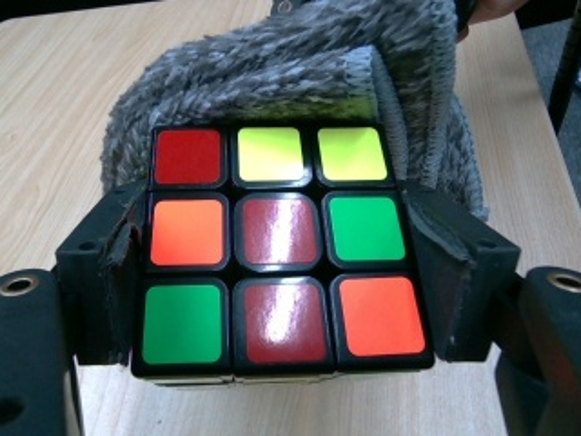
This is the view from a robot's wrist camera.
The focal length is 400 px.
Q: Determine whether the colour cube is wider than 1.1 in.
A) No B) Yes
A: B
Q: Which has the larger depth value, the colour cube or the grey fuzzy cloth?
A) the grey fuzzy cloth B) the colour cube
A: A
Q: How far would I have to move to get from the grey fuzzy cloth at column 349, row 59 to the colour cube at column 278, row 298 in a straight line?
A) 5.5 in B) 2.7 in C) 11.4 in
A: B
